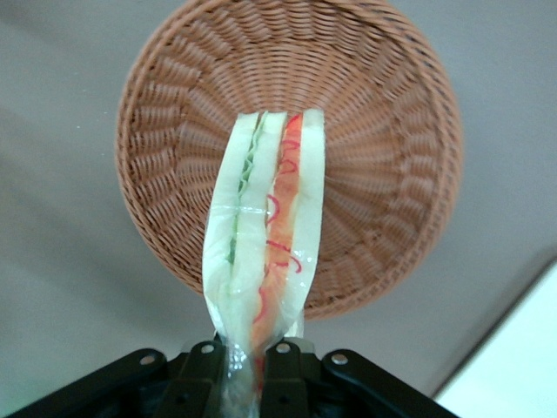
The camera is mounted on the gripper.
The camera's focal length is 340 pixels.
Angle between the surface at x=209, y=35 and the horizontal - 61 deg
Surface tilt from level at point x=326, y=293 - 61 deg
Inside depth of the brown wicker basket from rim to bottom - 4.5 cm
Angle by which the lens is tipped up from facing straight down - 19 deg
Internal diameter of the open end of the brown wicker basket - 27.4 cm
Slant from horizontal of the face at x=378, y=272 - 61 deg
